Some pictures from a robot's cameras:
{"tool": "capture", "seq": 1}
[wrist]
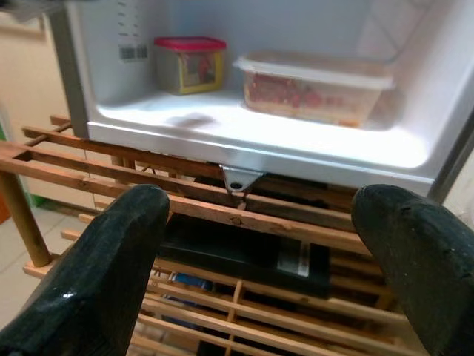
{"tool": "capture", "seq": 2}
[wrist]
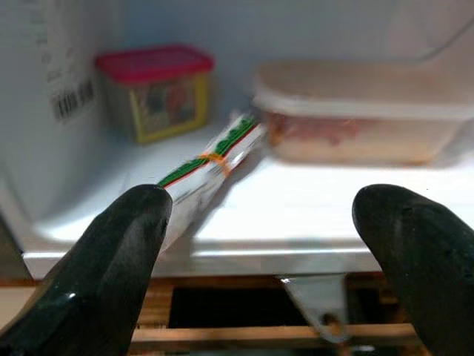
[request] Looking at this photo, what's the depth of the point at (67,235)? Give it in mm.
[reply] 173
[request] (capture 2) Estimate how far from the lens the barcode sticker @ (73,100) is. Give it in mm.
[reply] 195
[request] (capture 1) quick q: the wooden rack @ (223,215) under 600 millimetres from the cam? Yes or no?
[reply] yes
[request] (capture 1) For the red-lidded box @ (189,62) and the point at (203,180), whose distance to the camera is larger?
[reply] red-lidded box @ (189,62)
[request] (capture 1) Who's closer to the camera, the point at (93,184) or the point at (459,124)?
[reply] point at (459,124)
